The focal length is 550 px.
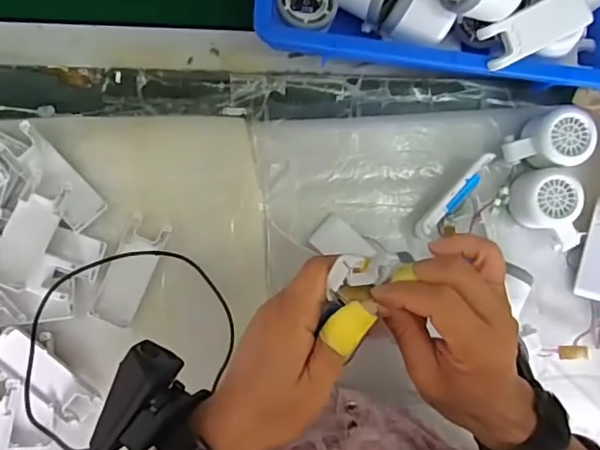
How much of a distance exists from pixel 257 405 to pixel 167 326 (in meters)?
0.23

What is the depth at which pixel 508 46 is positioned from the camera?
49.0cm

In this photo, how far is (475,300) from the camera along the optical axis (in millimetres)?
309

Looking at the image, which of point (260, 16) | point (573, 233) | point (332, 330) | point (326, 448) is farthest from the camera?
point (573, 233)

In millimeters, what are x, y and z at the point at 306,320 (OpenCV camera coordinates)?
(4, 54, 308)

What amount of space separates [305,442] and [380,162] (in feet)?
0.98

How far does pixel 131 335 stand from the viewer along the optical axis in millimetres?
511

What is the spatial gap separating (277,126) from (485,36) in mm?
209

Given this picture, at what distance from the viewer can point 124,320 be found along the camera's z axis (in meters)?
0.51

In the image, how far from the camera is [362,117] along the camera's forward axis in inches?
21.89

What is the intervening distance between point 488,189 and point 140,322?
1.228 feet

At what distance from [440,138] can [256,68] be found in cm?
20.0

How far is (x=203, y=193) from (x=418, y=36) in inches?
9.82

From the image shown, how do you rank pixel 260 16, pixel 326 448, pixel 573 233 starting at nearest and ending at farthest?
pixel 326 448, pixel 260 16, pixel 573 233

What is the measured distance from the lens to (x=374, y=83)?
565 mm

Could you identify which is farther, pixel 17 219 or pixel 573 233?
pixel 573 233

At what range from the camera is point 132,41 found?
53.2 cm

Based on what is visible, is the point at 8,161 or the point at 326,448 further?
the point at 8,161

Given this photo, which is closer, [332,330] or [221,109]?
[332,330]

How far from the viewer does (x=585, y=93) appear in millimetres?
568

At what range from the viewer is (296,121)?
54.9 cm

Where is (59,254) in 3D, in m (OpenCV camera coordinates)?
(-0.222, 0.028, 0.506)

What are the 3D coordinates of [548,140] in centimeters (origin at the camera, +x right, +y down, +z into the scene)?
(23.9, -8.1, 52.7)
